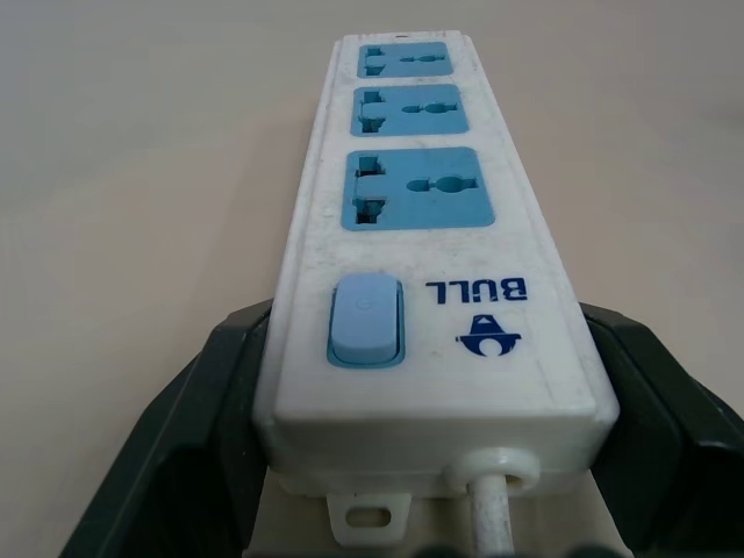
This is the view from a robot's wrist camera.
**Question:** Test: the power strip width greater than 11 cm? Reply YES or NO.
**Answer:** NO

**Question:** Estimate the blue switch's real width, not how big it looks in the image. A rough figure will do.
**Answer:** 1 cm

